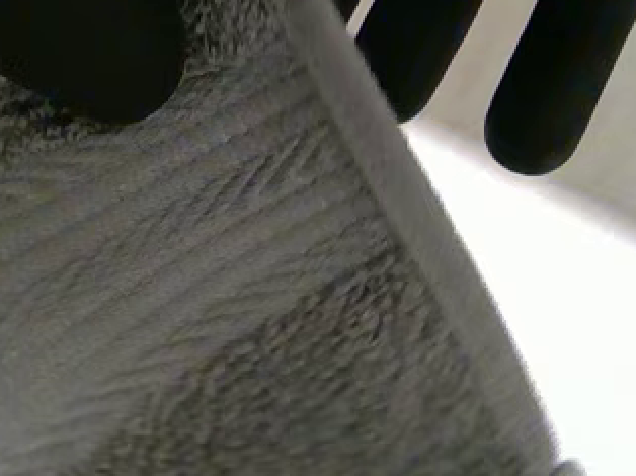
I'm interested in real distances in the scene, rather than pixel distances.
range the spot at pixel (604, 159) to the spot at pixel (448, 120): 0.10 m.
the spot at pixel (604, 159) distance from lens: 0.49 m.
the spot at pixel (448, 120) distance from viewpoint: 0.53 m.
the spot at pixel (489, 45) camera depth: 0.51 m.
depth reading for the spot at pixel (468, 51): 0.51 m.
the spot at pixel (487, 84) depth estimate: 0.51 m.
